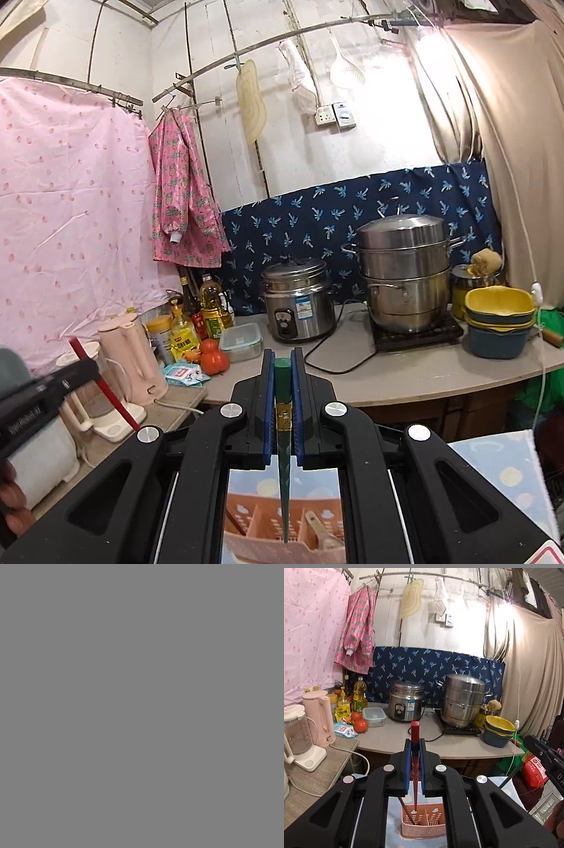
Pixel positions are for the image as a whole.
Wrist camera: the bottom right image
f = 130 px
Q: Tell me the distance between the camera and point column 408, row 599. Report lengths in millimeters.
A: 763
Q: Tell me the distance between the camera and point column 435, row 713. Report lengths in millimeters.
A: 1125
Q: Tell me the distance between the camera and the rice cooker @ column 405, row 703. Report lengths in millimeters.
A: 847
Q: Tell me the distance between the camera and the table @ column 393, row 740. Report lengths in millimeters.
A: 699
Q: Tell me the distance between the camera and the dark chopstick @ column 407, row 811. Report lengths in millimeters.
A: 250
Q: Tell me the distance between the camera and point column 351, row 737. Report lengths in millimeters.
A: 602
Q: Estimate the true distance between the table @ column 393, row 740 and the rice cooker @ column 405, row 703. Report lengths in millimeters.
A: 260
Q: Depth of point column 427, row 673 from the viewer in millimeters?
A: 1074
